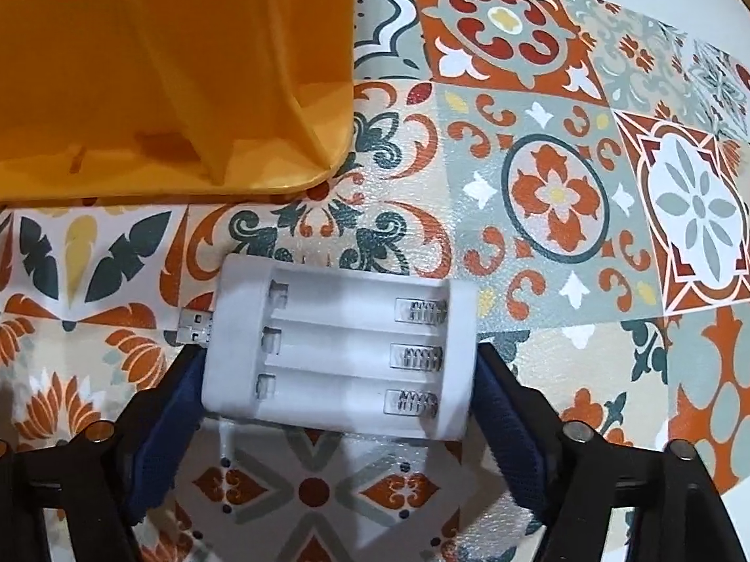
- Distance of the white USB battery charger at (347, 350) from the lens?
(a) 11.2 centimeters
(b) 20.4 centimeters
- a
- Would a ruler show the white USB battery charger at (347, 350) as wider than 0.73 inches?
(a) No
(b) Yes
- b
